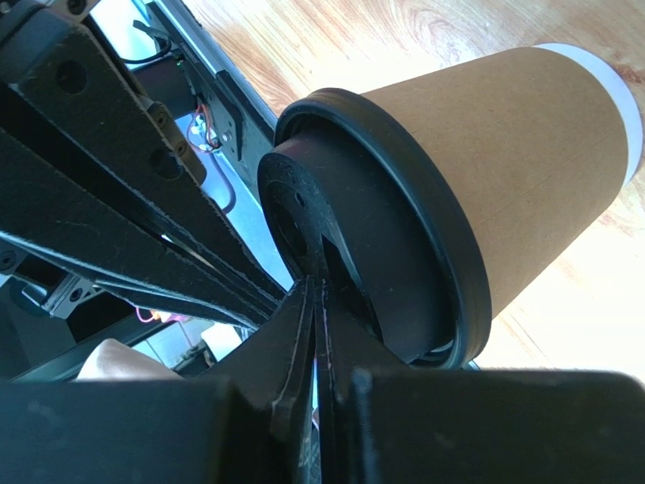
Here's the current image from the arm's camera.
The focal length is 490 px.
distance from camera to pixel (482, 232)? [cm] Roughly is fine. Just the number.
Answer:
11
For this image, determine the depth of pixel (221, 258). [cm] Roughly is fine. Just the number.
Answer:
15
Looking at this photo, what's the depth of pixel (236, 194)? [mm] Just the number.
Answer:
576
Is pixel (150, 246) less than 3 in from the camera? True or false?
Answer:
false
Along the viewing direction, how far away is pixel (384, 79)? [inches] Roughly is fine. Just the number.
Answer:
10
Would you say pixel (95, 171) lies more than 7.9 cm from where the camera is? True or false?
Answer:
true
